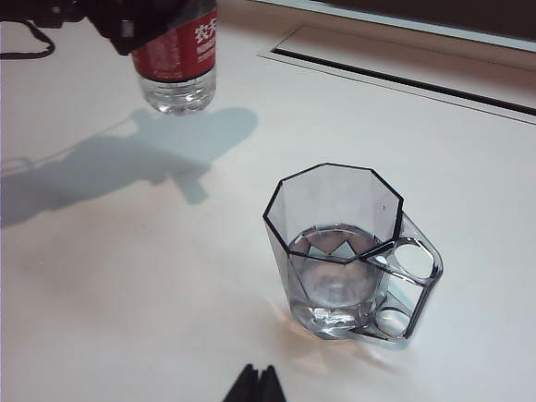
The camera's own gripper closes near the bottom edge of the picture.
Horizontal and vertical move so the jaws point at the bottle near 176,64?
left by 0.093 meters and up by 0.014 meters
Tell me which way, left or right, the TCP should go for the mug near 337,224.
right
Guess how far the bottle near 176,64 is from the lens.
0.325 meters
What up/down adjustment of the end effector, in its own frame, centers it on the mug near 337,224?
down by 0.073 meters
